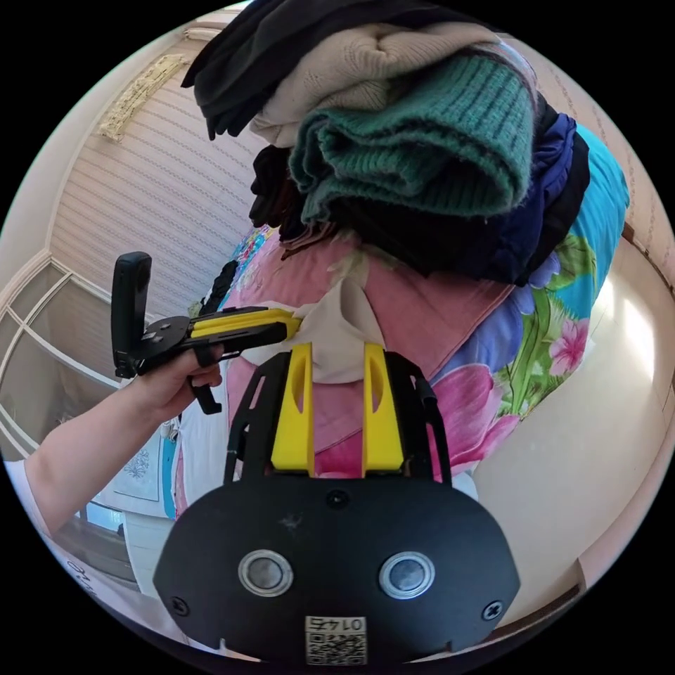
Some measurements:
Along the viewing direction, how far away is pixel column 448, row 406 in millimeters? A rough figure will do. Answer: 149
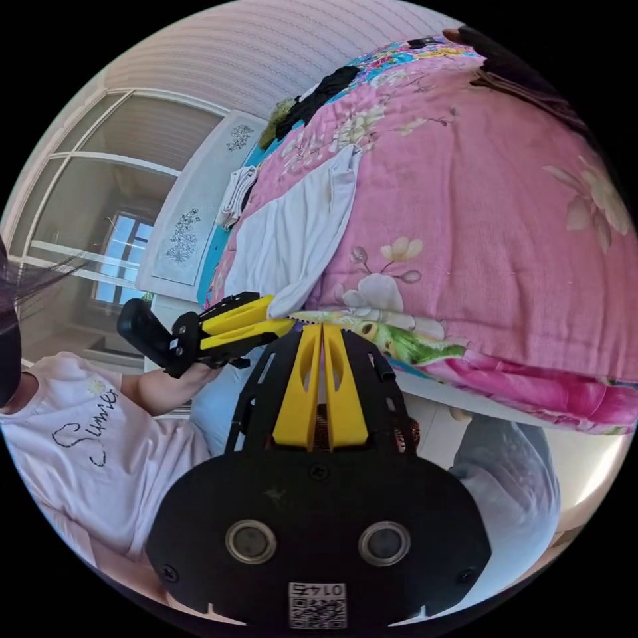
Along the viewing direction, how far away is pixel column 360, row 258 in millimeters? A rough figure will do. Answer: 193
